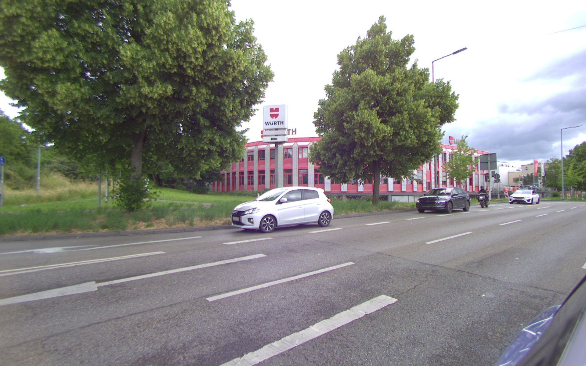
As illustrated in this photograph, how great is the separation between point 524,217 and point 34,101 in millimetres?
20062

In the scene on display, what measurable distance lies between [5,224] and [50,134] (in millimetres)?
3261

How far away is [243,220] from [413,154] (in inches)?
664

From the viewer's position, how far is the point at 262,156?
43.0 meters

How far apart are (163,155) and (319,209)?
292 inches

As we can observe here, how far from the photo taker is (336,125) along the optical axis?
1992 cm

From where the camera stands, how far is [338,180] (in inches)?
773

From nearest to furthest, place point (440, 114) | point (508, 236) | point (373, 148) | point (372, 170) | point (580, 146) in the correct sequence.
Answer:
point (508, 236) < point (373, 148) < point (440, 114) < point (372, 170) < point (580, 146)

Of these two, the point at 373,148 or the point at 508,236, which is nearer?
the point at 508,236

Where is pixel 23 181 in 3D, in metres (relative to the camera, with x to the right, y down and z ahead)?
(-20.57, 0.13, 23.45)

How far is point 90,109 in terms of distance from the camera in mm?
9542

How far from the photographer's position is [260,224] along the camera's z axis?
9.63m

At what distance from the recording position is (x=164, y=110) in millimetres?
9523

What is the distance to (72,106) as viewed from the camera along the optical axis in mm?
9011

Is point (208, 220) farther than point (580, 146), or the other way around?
point (580, 146)

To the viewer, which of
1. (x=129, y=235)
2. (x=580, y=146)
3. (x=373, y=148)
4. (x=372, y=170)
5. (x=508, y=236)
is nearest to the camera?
(x=508, y=236)

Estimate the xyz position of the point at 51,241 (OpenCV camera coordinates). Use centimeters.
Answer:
(-669, 168, 853)

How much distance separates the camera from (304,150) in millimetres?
46395

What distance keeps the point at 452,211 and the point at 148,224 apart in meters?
15.3

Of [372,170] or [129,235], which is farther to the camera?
[372,170]

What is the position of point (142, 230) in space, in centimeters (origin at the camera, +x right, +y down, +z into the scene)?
(-490, 164, 1012)

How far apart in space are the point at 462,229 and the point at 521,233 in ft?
5.05

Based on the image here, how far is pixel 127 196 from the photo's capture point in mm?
11445
